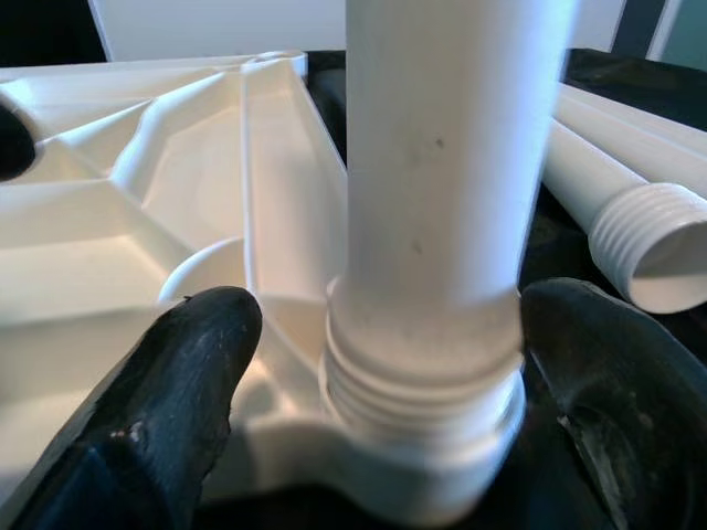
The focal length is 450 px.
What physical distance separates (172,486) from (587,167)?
0.227 meters

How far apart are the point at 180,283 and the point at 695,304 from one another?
0.188 meters

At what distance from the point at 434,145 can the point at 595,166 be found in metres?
0.179

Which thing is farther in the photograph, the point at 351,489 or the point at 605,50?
the point at 605,50

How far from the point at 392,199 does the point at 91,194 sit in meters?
0.157

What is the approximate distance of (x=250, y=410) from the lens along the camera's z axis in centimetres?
11.2

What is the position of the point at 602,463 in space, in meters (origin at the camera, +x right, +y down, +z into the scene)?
(0.040, 0.033, 0.071)

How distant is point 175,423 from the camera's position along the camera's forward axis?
62 millimetres

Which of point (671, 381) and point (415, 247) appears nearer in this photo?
point (671, 381)

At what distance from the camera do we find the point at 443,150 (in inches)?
2.95

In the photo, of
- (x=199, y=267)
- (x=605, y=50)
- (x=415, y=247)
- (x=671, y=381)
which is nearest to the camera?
(x=671, y=381)

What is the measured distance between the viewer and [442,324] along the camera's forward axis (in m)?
0.092

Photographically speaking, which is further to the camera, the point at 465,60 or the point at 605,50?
the point at 605,50

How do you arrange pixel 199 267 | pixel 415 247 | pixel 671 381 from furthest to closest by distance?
pixel 199 267 → pixel 415 247 → pixel 671 381

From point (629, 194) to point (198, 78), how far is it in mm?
309

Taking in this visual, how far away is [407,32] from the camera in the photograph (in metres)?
0.068

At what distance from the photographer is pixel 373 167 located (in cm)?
8.1

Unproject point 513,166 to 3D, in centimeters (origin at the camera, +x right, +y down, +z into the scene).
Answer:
(2.8, -1.6, 7.8)

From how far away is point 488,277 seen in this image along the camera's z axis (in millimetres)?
89

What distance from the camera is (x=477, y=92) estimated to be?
71 millimetres

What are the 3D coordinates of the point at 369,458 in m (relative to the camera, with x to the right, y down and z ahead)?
(0.004, 0.046, 0.103)

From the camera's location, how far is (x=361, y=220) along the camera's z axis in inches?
3.49

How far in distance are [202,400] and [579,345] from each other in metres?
0.063
